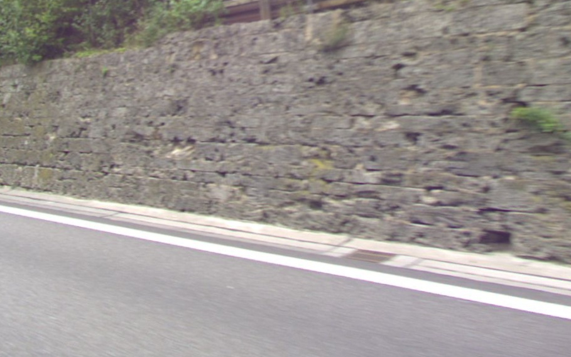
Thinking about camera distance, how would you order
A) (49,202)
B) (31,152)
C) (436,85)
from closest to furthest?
(436,85), (49,202), (31,152)

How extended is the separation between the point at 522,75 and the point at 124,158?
248 inches

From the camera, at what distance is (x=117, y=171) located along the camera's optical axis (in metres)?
10.2

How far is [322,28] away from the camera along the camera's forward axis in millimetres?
8095

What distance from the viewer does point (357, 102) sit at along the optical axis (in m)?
7.59

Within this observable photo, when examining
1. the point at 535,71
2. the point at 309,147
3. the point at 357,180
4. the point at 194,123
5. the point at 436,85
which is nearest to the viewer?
the point at 535,71

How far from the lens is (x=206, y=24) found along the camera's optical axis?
32.6 ft

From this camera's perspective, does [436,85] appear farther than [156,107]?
No

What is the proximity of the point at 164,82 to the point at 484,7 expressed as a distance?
5185 millimetres

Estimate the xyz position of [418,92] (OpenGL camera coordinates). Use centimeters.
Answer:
(150, 96, -714)

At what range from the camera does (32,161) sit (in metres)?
12.1

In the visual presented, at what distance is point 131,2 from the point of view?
462 inches

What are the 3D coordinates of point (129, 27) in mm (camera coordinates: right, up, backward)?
(-2950, 2756, -11461)

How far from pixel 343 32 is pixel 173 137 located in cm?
321

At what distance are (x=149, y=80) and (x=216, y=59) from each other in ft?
4.96

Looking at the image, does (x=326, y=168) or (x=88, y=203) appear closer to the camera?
(x=326, y=168)

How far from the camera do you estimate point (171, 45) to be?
996cm

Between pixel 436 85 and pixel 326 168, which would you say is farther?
pixel 326 168

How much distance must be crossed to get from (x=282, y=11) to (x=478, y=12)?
116 inches

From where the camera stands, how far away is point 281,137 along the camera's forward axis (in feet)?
26.9

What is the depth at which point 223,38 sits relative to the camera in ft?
30.4

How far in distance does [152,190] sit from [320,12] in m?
3.69

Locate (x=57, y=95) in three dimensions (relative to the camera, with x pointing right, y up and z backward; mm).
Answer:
(-4468, 1563, -11974)
